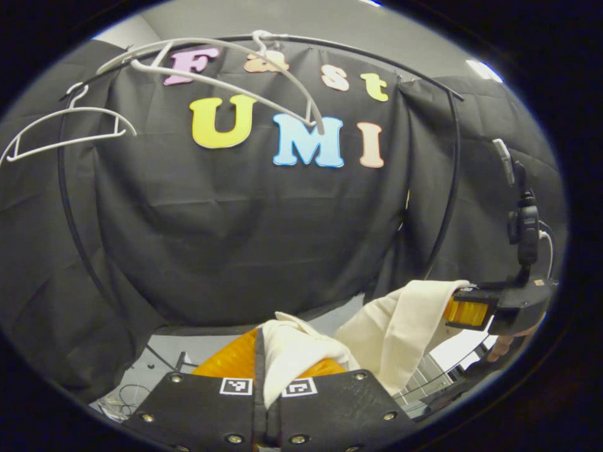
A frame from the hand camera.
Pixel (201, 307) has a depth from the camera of 0.913 meters.
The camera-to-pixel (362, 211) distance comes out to 1.048 meters.
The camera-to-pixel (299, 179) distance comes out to 0.850 meters.
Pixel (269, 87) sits 0.745 meters from the camera.
